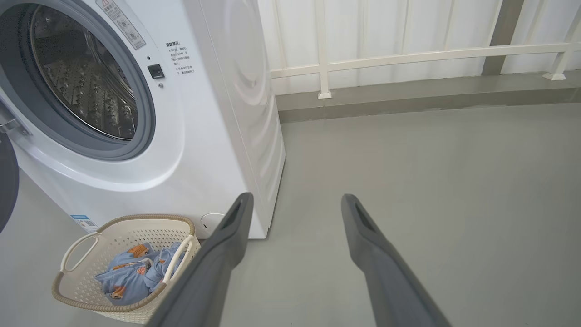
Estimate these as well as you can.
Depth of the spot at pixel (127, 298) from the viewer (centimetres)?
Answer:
~48.0cm
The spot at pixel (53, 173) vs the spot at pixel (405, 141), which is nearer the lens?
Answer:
The spot at pixel (53, 173)
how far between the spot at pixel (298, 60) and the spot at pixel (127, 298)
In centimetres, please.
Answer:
~113.0cm
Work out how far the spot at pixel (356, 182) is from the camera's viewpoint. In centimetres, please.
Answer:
~73.5cm
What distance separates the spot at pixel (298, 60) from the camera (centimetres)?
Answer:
~113.7cm
